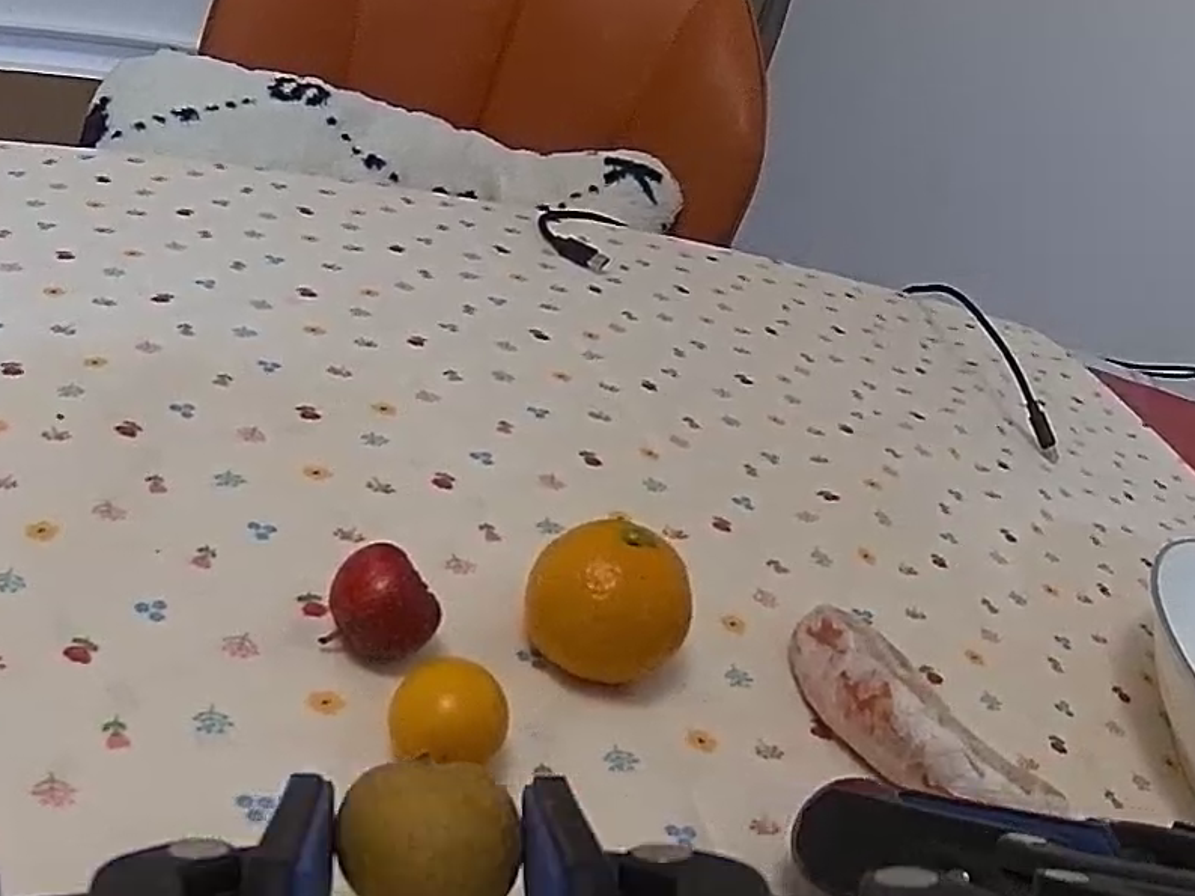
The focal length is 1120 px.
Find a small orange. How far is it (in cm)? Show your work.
Pixel: (449, 711)
Endpoints: (389, 706), (509, 714)
Size in pixels = √((509 − 389)² + (714 − 706)²) = 120 px
Physical size ≈ 2.4 cm
Distance from the camera = focal length × physical size / size in pixels = 1120 × 2.4 / 120 = 22.4 cm
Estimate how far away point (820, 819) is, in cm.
20.3
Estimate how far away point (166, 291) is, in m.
0.374
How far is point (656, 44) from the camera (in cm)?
87.9
